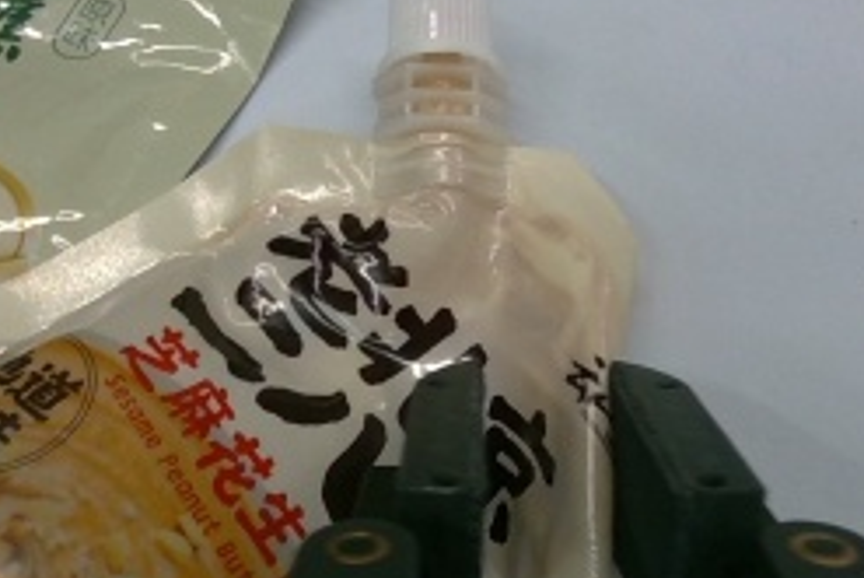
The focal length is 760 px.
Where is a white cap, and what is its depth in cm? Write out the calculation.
Position in the image: (438, 8)
Edge pixels: (391, 14), (489, 18)
Apparent size = √((489 − 391)² + (18 − 14)²) = 98 px
Real size ≈ 1.5 cm
Distance from the camera = focal length × real size / apparent size = 760 × 1.5 / 98 = 11.6 cm
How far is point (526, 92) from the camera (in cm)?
14.1
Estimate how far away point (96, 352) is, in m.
0.088
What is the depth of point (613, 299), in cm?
9.8
